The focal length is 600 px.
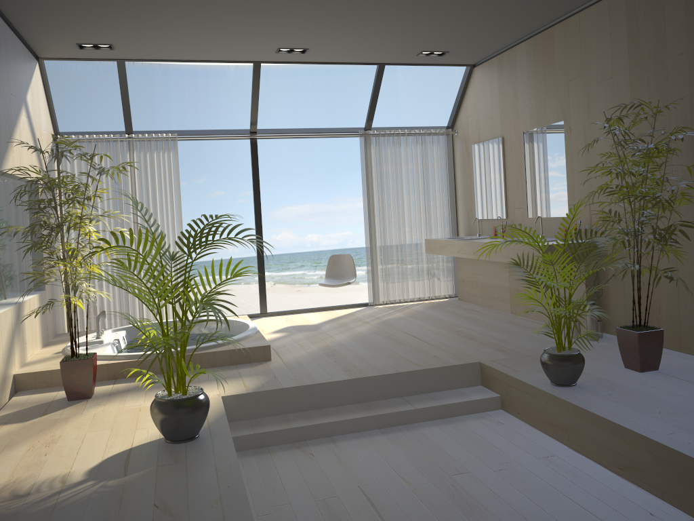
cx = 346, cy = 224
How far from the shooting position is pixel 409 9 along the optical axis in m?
4.90

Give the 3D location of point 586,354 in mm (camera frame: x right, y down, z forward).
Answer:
(1743, 945, 4364)

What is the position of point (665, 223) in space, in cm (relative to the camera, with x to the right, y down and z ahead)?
(230, -1, 434)

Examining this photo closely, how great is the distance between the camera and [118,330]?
18.8 ft

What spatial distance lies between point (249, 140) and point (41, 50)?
458 inches

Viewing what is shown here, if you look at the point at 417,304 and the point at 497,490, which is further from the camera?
the point at 417,304

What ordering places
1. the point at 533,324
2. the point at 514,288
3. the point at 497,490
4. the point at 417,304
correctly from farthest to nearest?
1. the point at 417,304
2. the point at 514,288
3. the point at 533,324
4. the point at 497,490

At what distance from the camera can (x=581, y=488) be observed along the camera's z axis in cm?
288

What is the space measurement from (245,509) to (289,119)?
1554cm

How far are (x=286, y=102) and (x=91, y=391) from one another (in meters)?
14.1

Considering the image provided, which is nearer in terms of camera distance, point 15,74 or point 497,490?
point 497,490

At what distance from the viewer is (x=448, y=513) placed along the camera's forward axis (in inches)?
107

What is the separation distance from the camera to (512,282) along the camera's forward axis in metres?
6.14

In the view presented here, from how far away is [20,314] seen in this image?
451cm

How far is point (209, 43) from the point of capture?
5494 millimetres

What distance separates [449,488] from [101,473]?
1648 mm

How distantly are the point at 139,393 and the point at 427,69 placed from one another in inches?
589

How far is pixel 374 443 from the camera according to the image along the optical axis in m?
3.59

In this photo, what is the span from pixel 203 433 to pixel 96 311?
3.62 metres

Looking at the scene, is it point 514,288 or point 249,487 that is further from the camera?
point 514,288

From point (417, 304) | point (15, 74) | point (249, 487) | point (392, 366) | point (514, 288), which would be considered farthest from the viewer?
point (417, 304)

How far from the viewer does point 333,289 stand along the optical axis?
1741 centimetres

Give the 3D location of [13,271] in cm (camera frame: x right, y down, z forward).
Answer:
(-254, 35, 456)
